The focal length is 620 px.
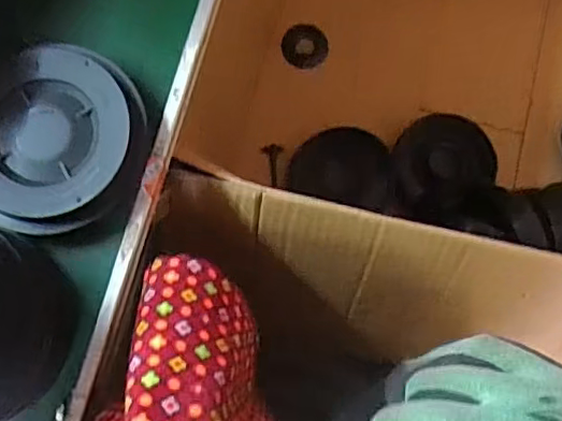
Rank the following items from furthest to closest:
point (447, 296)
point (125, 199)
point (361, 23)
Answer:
1. point (361, 23)
2. point (447, 296)
3. point (125, 199)

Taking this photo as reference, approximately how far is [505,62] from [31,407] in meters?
0.730

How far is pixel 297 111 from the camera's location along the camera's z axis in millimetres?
836

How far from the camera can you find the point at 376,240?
0.439 metres

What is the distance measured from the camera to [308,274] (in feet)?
1.619

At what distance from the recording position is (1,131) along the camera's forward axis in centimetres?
39.1

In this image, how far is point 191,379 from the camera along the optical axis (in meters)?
0.297

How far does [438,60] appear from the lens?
2.832 ft

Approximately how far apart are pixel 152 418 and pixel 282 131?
1.915 feet

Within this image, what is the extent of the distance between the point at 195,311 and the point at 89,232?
0.108m

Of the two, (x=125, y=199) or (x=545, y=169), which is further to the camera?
(x=545, y=169)

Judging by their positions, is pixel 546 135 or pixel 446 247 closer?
pixel 446 247

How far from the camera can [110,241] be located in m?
0.403

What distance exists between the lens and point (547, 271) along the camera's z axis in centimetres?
44.9

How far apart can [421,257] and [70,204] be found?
0.784 ft

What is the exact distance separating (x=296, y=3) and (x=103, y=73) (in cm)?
50.9

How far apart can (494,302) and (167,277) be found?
263mm

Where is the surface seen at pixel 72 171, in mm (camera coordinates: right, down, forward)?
(-129, -24, 384)

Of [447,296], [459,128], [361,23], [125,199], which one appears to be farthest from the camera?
[361,23]

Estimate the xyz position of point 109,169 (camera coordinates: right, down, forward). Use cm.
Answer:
(-10.5, -2.5, 38.0)

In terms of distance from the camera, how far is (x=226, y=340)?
33.1 cm

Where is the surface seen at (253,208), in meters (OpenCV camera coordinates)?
(-0.020, -0.001, 0.443)
